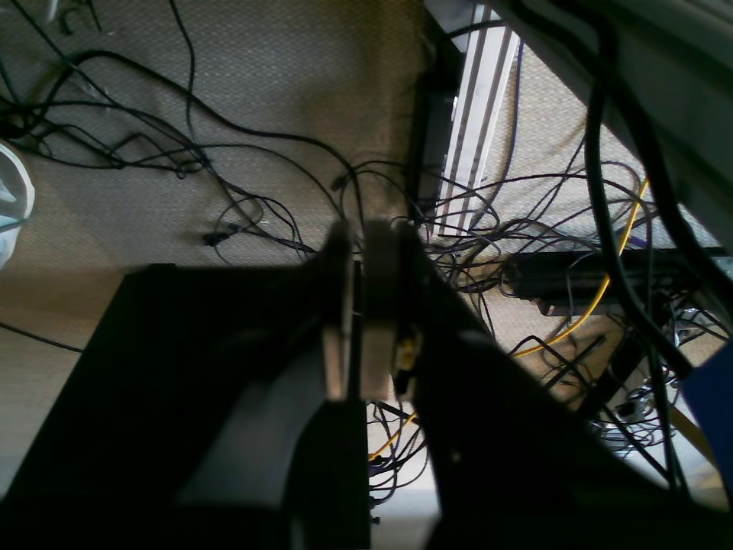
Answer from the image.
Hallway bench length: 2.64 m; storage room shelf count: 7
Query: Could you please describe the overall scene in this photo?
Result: The photo looks onto a woven-textured surface strewn with many tangled dark cables, along with a yellow one. A dark, blurry gripper fills the lower middle, and a pale ridged strip stands near the top. A large pale object with thick black cables in front of it takes up the upper right corner.
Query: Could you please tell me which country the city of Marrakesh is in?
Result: Marrakesh is in Morocco.
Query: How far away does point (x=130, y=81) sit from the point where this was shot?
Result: The depth is 596mm.
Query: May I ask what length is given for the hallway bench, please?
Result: The hallway bench is given as 2.64 m long.
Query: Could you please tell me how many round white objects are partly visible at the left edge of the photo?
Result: There is one round white object partly visible at the left edge.
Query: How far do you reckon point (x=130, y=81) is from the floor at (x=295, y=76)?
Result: Somewhere around 240mm.
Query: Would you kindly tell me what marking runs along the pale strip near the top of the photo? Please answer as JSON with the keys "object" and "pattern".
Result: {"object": "pale strip", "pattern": "dark lengthwise stripes"}
